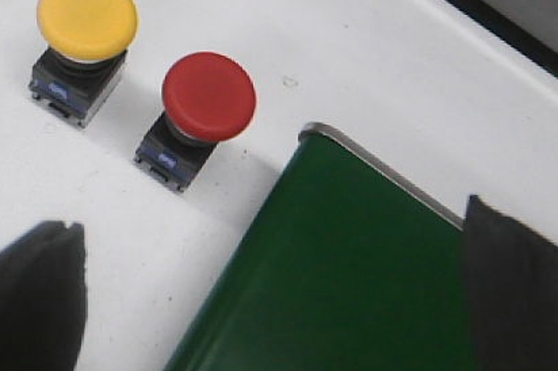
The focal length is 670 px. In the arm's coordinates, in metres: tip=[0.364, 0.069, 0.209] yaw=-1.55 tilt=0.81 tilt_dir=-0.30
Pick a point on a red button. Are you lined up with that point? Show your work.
Red button: at (210, 100)
Spot straight below the gripper: (115, 353)
Error right in the picture ~ 0.017 m
Error up in the picture ~ 0.091 m
Picture right, in the arm's axes = (cos(yaw), sin(yaw)) = (cos(-1.55), sin(-1.55)) = (0.021, -1.000)
Picture up, in the arm's axes = (-sin(yaw), cos(yaw)) = (1.000, 0.021)
Move = error right * picture right + error up * picture up = 0.017 * (0.021, -1.000) + 0.091 * (1.000, 0.021) = (0.091, -0.015) m
Goal = tip + move = (0.364, 0.069) + (0.091, -0.015) = (0.455, 0.054) m
Length of the move = sqrt(0.091**2 + (-0.015)**2) = 0.092 m
Lined up (within 0.02 m)? 0.092 >= 0.02, so no
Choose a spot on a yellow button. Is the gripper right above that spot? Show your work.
Yellow button: at (87, 15)
Spot straight below the gripper: (115, 353)
Error right in the picture ~ -0.034 m
Error up in the picture ~ 0.120 m
Picture right, in the arm's axes = (cos(yaw), sin(yaw)) = (cos(-1.55), sin(-1.55)) = (0.021, -1.000)
Picture up, in the arm's axes = (-sin(yaw), cos(yaw)) = (1.000, 0.021)
Move = error right * picture right + error up * picture up = -0.034 * (0.021, -1.000) + 0.120 * (1.000, 0.021) = (0.119, 0.037) m
Goal = tip + move = (0.364, 0.069) + (0.119, 0.037) = (0.483, 0.106) m
Length of the move = sqrt(0.119**2 + 0.037**2) = 0.125 m
Lined up (within 0.02 m)? 0.125 >= 0.02, so no
